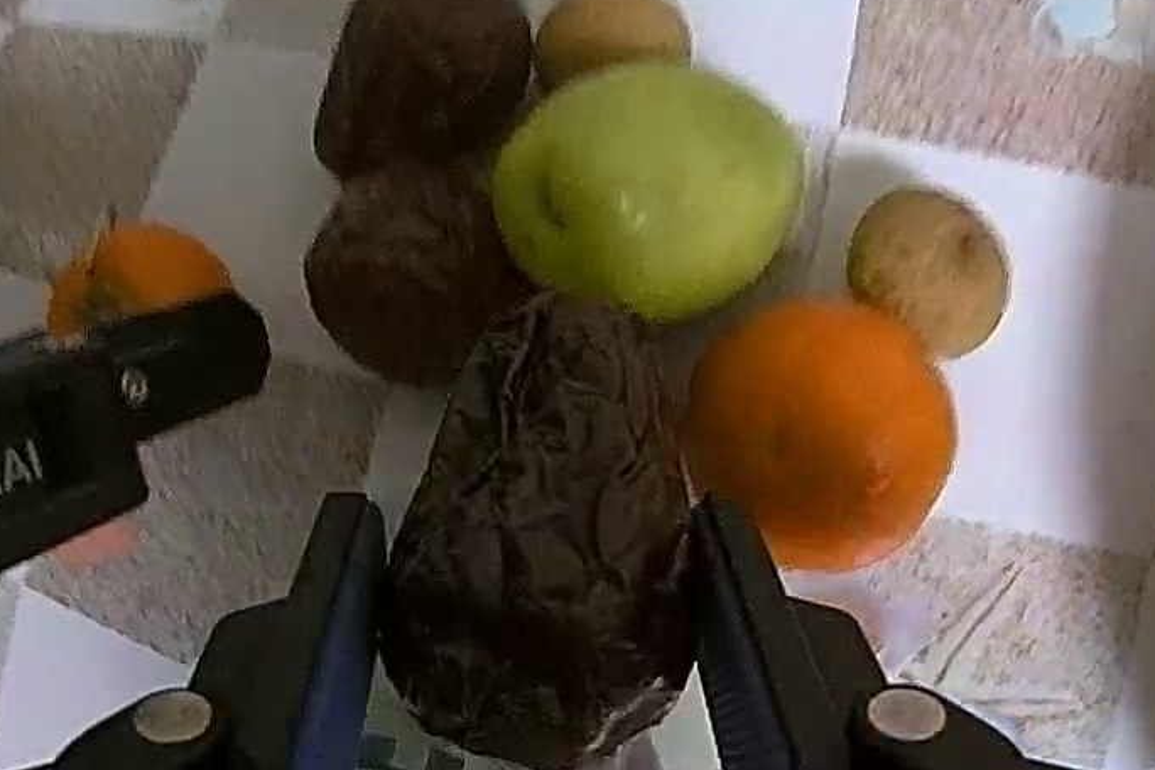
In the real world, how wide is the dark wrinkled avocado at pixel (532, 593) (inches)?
1.2 in
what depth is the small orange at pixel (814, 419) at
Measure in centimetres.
13.0 cm
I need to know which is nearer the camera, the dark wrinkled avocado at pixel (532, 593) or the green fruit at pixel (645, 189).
the dark wrinkled avocado
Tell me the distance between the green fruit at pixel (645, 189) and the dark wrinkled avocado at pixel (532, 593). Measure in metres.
0.057 m
